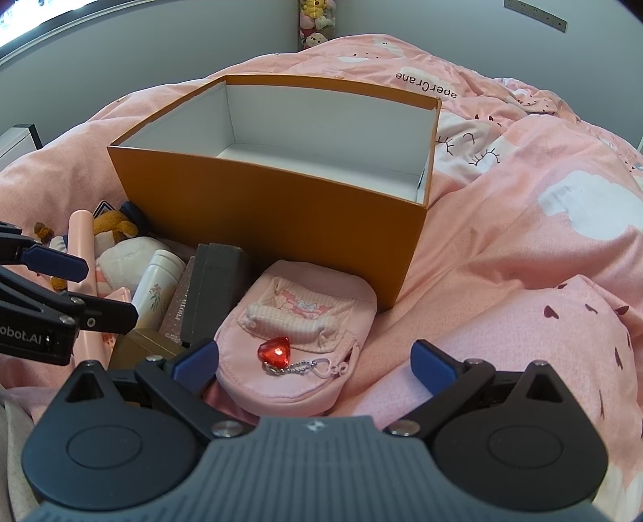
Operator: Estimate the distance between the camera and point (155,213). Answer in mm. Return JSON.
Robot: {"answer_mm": 277}
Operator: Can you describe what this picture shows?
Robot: A gripper faces a bed with pink bedding, where an open box with a white interior sits behind a pink pouch, a white bottle and other small items.
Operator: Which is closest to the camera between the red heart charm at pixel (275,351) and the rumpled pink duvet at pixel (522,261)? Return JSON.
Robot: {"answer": "red heart charm"}
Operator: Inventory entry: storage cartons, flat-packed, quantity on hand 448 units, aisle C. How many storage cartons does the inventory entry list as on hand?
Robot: The entry lists 448 units on hand.
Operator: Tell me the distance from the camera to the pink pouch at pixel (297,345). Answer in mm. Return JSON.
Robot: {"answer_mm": 177}
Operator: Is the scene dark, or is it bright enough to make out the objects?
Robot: It is bright enough to make out the objects clearly.
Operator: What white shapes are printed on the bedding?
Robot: Cloud-like shapes
